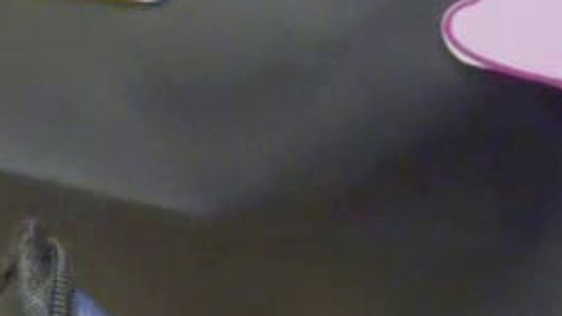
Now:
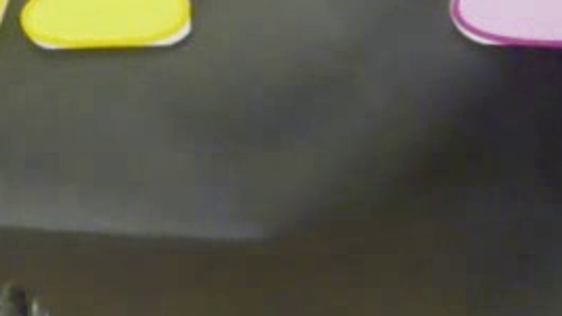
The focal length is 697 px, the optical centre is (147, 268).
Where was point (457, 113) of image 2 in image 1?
[424, 128]
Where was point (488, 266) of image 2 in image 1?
[418, 282]
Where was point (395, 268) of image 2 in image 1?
[324, 268]
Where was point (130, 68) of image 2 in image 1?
[104, 18]
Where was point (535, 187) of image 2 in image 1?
[483, 213]
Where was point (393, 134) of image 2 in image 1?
[353, 134]
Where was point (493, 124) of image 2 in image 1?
[456, 143]
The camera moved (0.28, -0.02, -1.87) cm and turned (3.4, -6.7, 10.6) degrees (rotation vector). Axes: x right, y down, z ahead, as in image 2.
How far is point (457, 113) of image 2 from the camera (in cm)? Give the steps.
Same point in image 1: (424, 128)
Lens distortion: too large to triangulate
Estimated depth: about 50.6 cm
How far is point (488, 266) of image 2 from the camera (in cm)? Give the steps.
Same point in image 1: (418, 282)
Lens distortion: too large to triangulate
Estimated depth: about 56.1 cm
